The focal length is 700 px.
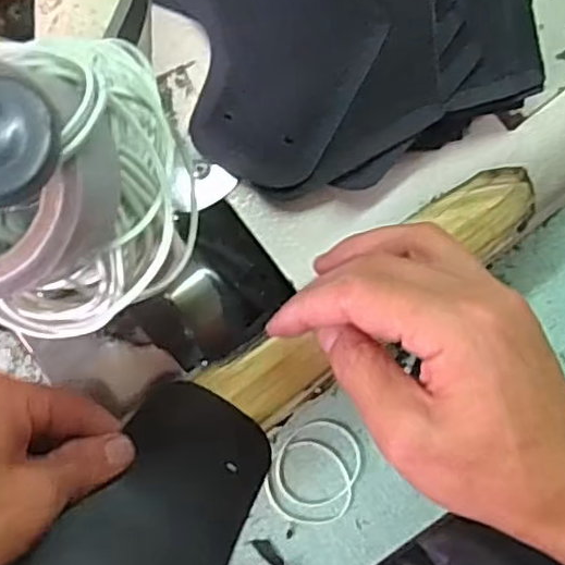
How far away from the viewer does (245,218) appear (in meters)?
0.336

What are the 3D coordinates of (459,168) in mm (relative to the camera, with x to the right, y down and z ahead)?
(85, -56, 344)

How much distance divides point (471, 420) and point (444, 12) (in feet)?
0.590

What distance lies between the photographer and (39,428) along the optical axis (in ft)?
0.904

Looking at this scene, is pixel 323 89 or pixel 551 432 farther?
pixel 323 89

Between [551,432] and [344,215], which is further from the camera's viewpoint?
[344,215]

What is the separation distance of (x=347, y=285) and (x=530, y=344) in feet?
0.215

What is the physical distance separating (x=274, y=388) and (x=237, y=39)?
0.556 feet

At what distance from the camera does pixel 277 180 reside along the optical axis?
325 mm

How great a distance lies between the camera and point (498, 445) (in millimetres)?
239

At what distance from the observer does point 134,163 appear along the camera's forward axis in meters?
0.156

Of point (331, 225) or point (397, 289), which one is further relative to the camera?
point (331, 225)

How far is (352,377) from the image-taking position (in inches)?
10.63

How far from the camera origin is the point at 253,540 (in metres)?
0.460

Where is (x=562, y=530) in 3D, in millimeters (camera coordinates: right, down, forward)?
(94, 84, 248)

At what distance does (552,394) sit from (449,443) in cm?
4.0

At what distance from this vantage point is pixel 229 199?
336 mm

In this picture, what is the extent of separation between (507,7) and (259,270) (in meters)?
0.167

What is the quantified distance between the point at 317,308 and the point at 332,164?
0.083 m

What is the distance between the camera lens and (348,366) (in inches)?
10.75

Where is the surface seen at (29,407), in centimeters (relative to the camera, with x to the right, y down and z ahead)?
(-10.0, 4.9, 27.0)
